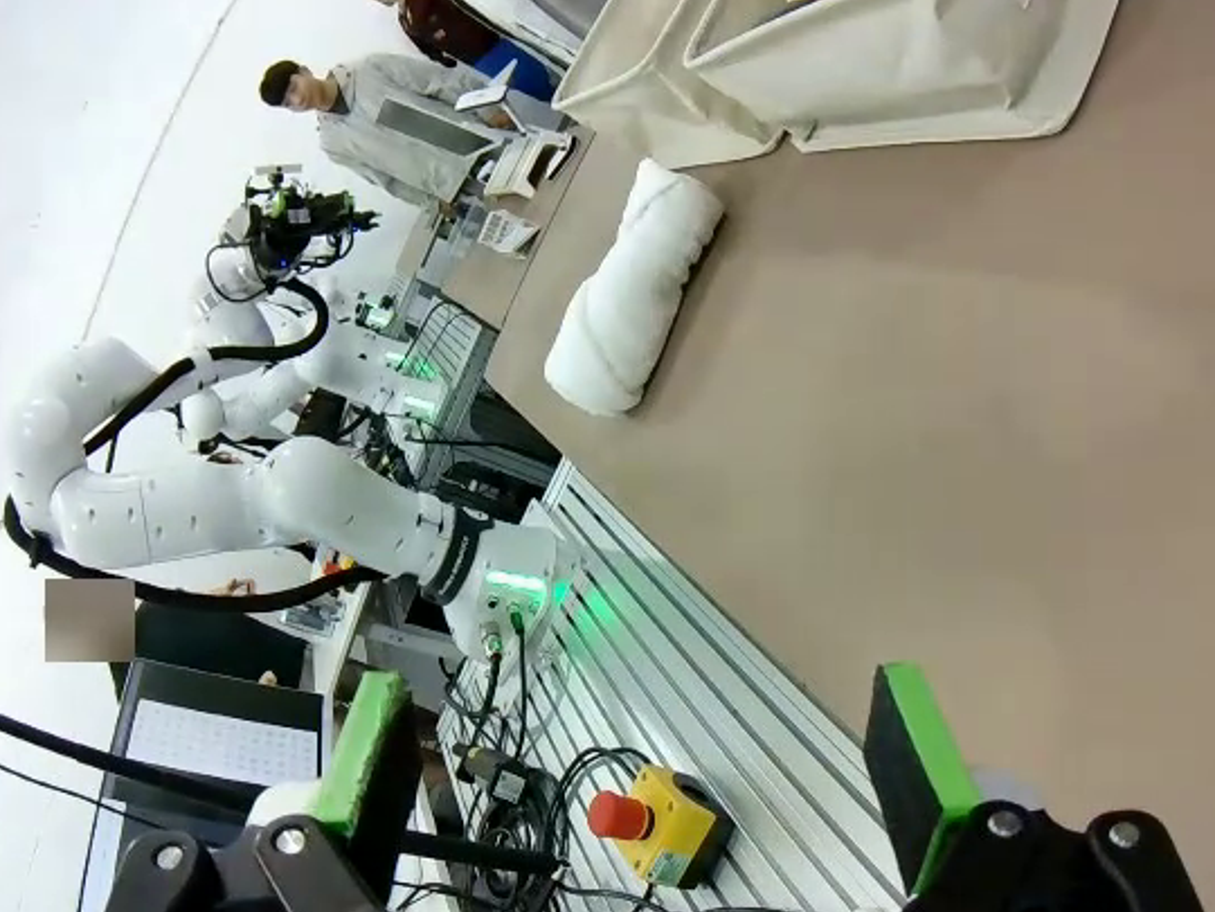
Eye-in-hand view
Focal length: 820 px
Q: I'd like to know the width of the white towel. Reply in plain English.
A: It's about 7.3 centimetres across.
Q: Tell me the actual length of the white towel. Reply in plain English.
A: My estimate is 20.7 centimetres.
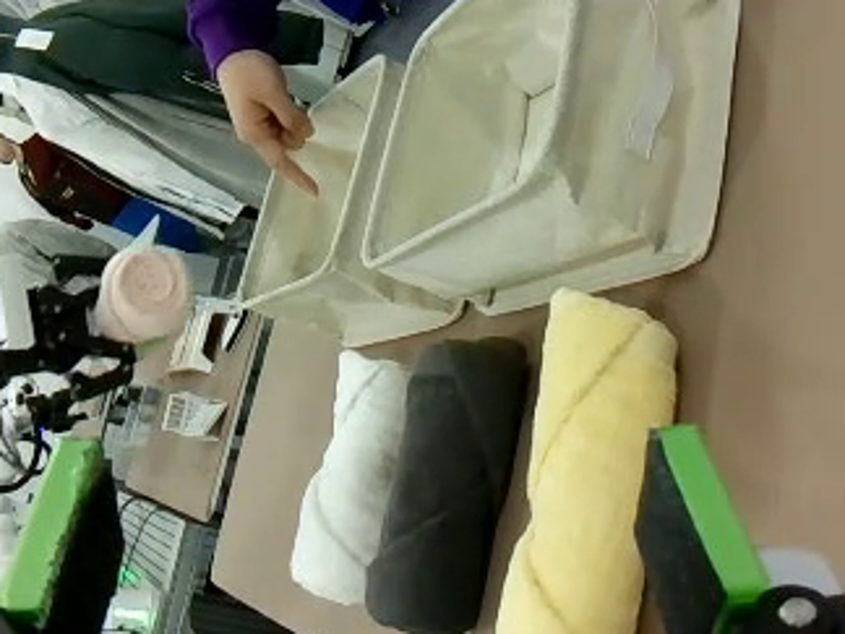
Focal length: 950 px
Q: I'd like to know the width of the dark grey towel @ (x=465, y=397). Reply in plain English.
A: It's about 8.0 centimetres across.
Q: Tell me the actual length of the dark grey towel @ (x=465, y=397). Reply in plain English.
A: My estimate is 20.9 centimetres.
